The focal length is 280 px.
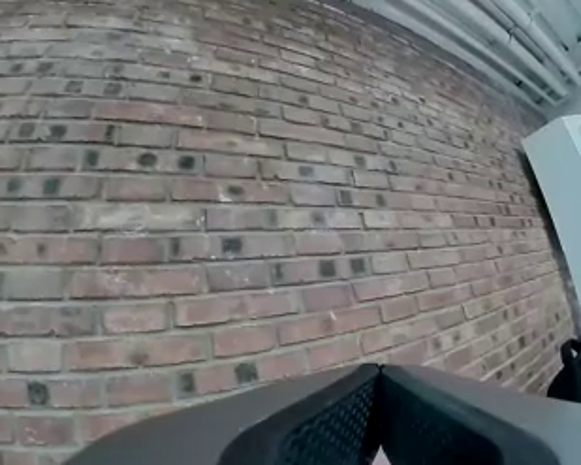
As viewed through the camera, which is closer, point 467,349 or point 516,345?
point 467,349

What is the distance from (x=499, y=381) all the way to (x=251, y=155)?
0.955m

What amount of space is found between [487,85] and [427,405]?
1989 millimetres

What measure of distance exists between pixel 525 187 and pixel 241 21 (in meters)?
1.443

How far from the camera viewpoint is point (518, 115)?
140.8cm

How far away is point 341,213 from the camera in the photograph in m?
0.681

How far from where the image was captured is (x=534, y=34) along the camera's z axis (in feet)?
3.344

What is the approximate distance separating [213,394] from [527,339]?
39.90 inches

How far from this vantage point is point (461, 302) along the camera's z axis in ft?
2.335

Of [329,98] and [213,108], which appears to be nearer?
[213,108]

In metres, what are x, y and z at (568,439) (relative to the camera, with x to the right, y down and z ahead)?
(0.059, 0.051, 0.036)

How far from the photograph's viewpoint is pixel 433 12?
104.6cm

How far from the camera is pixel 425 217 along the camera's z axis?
77.4 centimetres

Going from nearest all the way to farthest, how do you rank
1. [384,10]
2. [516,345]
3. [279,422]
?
[279,422] → [516,345] → [384,10]

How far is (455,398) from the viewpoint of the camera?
69 mm

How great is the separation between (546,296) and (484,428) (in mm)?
1331

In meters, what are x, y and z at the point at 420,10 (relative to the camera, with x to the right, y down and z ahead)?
(0.542, -1.081, 1.047)

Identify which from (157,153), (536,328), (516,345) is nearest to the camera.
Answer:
(157,153)

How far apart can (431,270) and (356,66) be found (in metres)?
0.745

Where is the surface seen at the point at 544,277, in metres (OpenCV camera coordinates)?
(1.087, 0.217, 0.909)

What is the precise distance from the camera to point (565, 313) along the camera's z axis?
89.1cm

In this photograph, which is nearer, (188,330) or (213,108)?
(188,330)

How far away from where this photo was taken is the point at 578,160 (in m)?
0.845
